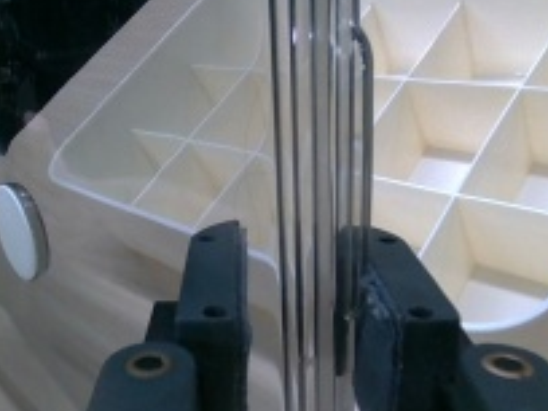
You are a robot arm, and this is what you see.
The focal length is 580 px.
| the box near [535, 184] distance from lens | 283 mm |
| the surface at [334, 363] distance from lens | 89 mm |
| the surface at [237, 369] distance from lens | 76 mm |
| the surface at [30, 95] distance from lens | 196 mm |
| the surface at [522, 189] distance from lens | 284 mm |
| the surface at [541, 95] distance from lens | 257 mm |
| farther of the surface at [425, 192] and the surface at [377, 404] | The surface at [425, 192] |
